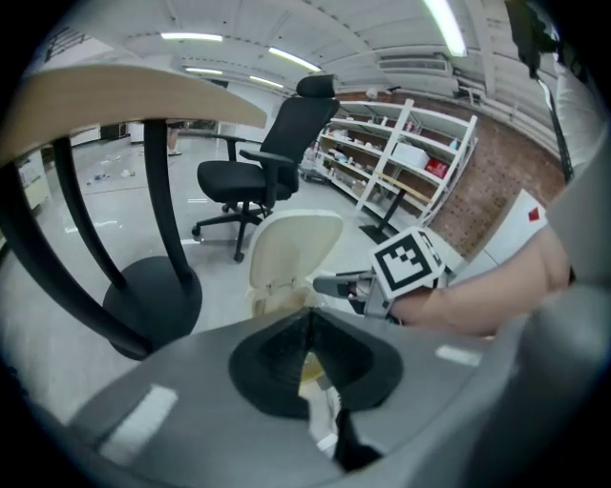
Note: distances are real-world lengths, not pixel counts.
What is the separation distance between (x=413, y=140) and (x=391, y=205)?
1.12 meters

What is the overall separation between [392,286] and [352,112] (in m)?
3.90

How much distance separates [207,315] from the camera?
0.51m

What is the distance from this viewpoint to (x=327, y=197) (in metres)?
2.20

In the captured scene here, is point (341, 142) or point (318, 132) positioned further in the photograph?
point (341, 142)

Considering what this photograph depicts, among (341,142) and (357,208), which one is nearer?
(357,208)

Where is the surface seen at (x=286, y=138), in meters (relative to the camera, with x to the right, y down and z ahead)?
(-0.110, -0.589, 0.724)

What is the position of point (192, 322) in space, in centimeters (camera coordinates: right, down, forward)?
(-46.9, 34.1, 45.3)

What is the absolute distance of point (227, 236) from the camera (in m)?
0.91

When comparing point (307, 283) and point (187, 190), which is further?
point (187, 190)

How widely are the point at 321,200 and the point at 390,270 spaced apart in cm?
194.8

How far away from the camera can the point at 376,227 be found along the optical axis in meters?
1.84

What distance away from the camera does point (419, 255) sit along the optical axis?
13.7cm

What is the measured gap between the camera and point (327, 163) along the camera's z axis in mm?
3185

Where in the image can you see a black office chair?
[263, 171]

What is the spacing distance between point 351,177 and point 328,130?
1.24 meters

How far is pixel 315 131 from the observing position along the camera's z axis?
0.61m

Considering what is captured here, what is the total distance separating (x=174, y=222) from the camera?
417 millimetres
